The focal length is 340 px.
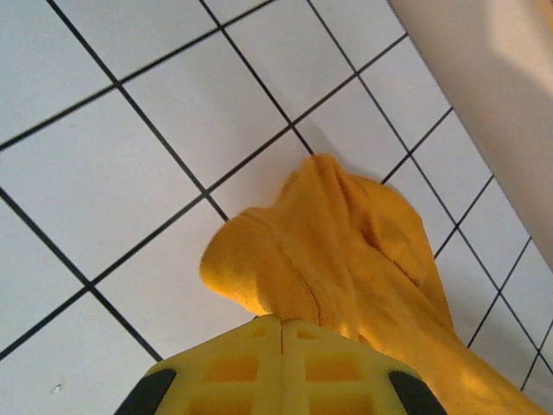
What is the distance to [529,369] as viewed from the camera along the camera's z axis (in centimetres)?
40.2

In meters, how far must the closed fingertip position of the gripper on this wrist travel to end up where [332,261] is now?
0.17

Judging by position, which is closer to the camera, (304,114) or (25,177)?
(25,177)

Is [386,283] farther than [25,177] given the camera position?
Yes

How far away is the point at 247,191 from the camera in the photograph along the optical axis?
27.6cm

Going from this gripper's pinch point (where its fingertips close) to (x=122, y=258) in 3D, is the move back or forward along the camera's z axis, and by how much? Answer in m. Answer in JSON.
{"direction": "forward", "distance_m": 0.137}

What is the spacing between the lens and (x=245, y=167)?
0.28 m

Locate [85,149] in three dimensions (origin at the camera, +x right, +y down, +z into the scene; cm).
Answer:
(-12.8, -4.1, 22.9)

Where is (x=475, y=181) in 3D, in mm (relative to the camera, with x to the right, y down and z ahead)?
(237, -33, 401)

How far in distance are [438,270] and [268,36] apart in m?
0.29

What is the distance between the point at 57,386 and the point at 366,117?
1.079ft

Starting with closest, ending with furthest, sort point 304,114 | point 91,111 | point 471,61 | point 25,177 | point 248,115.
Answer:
1. point 25,177
2. point 91,111
3. point 248,115
4. point 304,114
5. point 471,61

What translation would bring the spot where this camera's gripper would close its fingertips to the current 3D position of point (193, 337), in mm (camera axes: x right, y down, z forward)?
(-59, 58, 151)

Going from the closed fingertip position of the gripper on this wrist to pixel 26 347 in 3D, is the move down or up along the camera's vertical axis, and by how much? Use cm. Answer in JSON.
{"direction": "down", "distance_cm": 4.9}

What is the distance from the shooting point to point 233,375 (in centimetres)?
7.2

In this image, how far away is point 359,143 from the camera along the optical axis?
332 millimetres

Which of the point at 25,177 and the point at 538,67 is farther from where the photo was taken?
the point at 538,67

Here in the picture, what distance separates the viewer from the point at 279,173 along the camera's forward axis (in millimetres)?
290

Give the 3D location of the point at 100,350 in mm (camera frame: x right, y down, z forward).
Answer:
(-113, 91, 219)

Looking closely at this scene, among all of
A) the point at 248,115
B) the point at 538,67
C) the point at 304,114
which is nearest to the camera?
the point at 248,115

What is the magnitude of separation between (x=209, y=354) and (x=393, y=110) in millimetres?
345

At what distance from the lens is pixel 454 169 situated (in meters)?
0.39

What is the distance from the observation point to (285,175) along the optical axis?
11.52 inches

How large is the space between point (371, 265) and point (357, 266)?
15 mm

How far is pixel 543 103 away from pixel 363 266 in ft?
0.86

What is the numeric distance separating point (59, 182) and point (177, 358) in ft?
0.65

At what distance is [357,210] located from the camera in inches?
12.17
